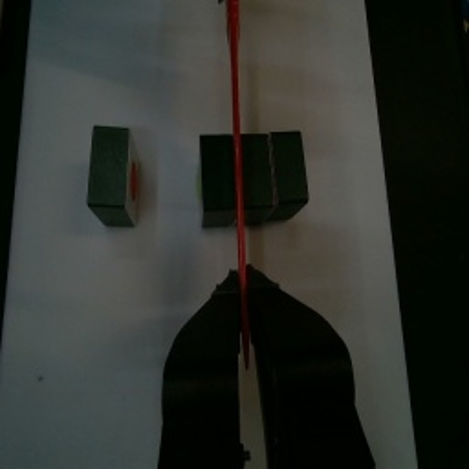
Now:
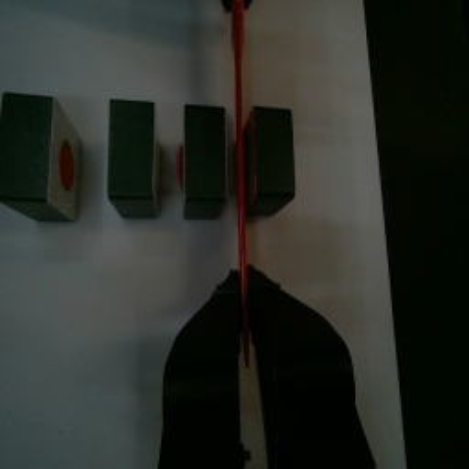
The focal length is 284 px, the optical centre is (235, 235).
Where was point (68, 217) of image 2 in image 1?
[132, 222]
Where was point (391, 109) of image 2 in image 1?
[390, 131]
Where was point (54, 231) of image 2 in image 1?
[118, 235]
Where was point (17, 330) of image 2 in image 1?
[91, 313]
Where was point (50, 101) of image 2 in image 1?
[126, 131]
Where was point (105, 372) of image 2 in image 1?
[159, 348]
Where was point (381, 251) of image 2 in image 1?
[386, 251]
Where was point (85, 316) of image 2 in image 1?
[143, 302]
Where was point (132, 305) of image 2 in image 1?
[180, 293]
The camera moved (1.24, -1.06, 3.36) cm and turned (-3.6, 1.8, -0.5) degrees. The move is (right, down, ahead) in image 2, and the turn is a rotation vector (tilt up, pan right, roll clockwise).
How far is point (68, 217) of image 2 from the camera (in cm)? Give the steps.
Match in image 1: (132, 222)
Lens distortion: small
Corrected for the turn = (132, 222) rotated by (3.6, -1.8, 0.5) degrees = (121, 203)
Parallax in x = 121 - 68 = 53 px
Pixels from centre = 121 - 235 = -114 px
Depth = (focal length * move right - pixels from centre * move ahead) / parallax = (284 * 1.24 - (-114) * 3.36) / 53 = (352.16 - (-383.04)) / 53 = 735.2 / 53 = 13.9 cm
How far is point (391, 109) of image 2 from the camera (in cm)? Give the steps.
Match in image 1: (390, 131)
Lens distortion: small, but non-square pixels can throw off triangulation
Depth ≈ 18.7 cm
